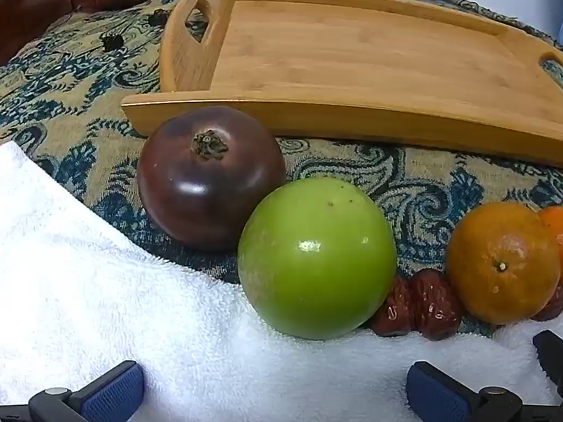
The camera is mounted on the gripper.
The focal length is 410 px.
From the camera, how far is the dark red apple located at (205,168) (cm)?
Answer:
The depth is 15.4 cm.
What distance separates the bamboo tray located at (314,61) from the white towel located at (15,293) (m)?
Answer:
Somewhere around 0.243 m.
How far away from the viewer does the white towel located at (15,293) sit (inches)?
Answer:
The camera is 5.8 in from the white towel located at (15,293).
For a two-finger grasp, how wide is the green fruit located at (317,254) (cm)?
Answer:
5.6 cm wide.
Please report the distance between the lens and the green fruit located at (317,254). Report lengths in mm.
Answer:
Roughly 128 mm.
